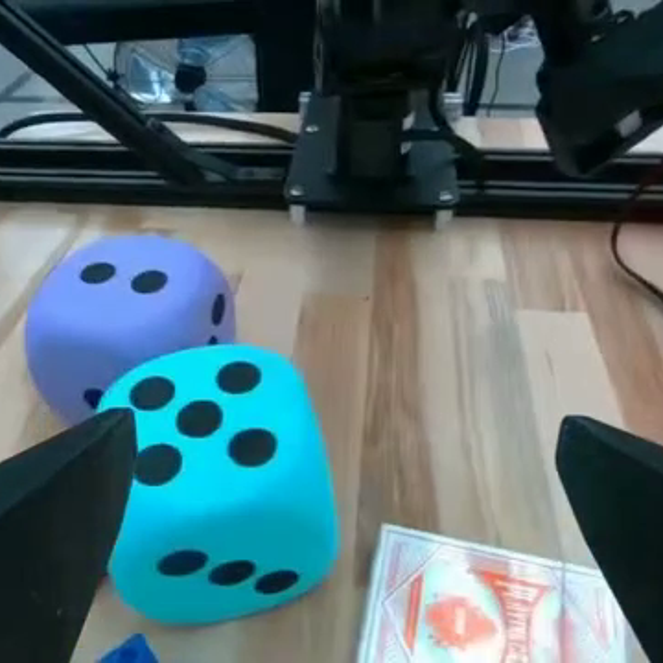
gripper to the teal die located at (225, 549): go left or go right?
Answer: left
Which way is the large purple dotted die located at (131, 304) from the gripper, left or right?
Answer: left
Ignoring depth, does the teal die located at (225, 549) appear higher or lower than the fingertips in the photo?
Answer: lower
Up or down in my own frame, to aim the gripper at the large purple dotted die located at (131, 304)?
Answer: down
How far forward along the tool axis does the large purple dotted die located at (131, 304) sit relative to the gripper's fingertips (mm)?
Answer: approx. 158 mm
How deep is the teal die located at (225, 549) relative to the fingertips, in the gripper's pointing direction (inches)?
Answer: approx. 2.7 in
